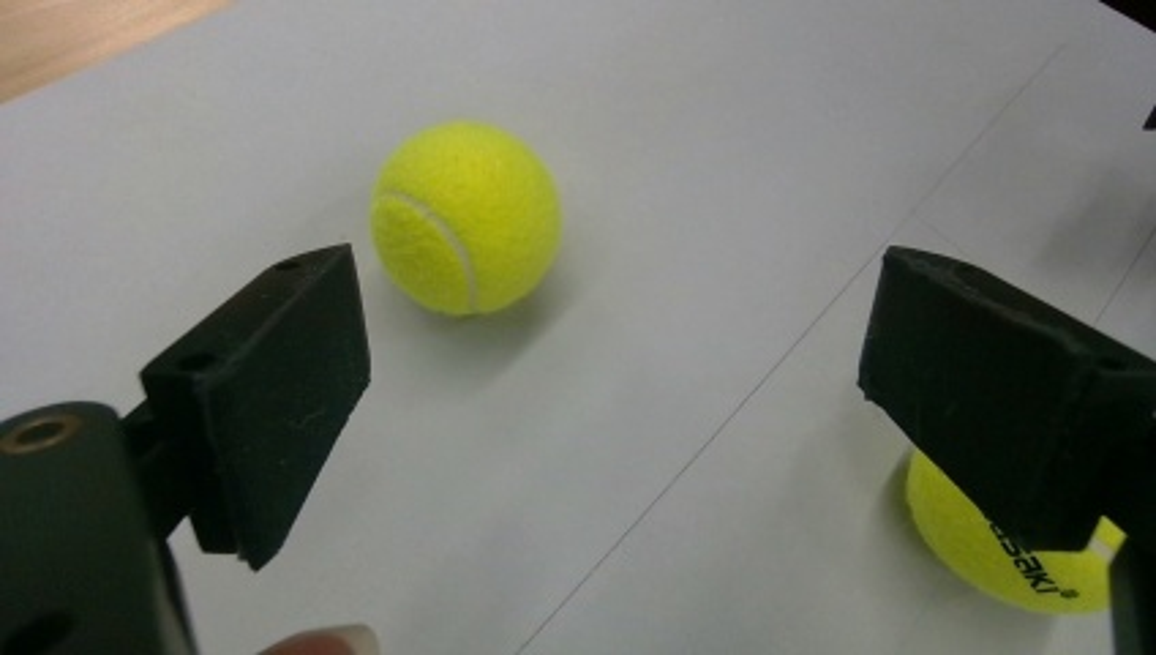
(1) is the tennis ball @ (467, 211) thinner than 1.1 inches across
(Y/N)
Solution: N.
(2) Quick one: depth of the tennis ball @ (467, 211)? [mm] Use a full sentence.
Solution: From the lens, the tennis ball @ (467, 211) is about 179 millimetres away.
